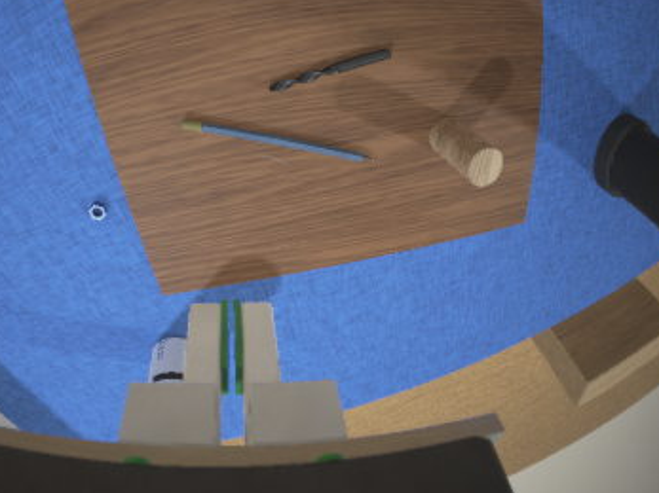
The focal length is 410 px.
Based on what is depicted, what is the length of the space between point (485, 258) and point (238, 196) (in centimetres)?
26.0

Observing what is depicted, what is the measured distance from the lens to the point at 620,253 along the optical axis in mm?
483

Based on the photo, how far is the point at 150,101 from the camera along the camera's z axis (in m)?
0.25

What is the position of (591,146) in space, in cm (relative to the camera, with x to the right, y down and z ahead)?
(27.9, -9.4, 36.8)

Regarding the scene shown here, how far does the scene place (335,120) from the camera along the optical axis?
0.954ft

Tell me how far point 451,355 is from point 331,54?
0.39 metres

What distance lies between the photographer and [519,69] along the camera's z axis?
0.30m

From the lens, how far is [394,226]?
1.174 feet

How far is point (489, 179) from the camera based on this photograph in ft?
0.90

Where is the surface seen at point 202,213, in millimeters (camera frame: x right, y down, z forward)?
(-98, -26, 308)

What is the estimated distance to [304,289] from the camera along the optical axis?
1.241ft

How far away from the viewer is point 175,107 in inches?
10.10
